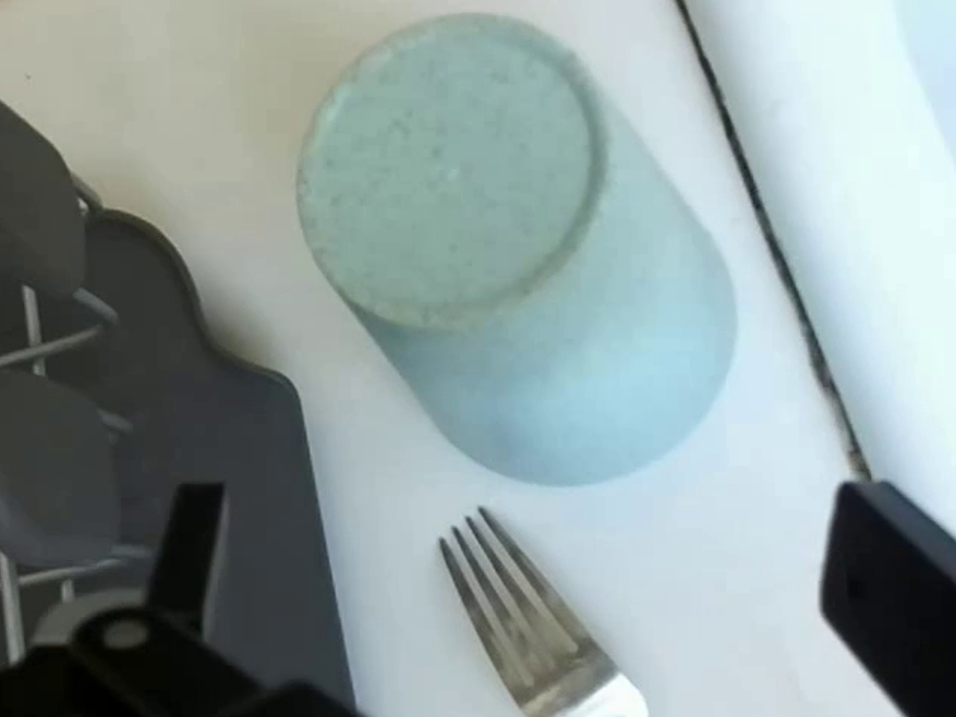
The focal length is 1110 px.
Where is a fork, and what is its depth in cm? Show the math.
Position in the image: (549, 652)
Opposite edges: (500, 681), (578, 618)
Size in the image = √((578 − 500)² + (681 − 618)²) = 100 px
Actual size ≈ 2.7 cm
Distance = focal length × actual size ÷ size in the image = 1110 × 2.7 ÷ 100 = 30.0 cm
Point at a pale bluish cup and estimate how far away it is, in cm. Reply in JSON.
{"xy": [466, 176], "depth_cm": 17.1}
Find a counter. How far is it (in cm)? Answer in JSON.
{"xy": [209, 70], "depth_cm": 35.4}
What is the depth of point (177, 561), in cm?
13.2
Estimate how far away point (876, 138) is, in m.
0.27
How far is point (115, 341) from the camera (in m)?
0.32
